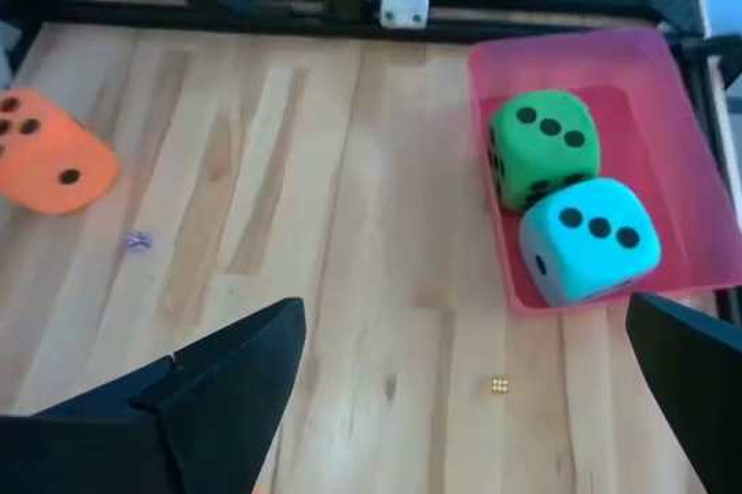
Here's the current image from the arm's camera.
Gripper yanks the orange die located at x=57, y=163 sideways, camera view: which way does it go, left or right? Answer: right
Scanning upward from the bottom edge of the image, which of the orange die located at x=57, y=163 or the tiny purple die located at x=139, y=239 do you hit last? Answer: the orange die
